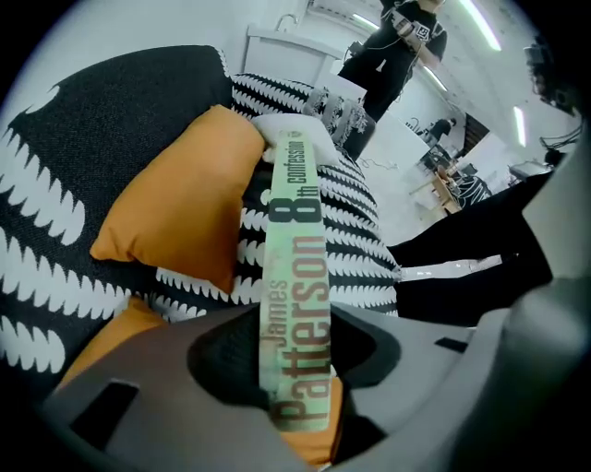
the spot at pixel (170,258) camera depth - 14.6 centimetres
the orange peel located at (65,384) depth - not found
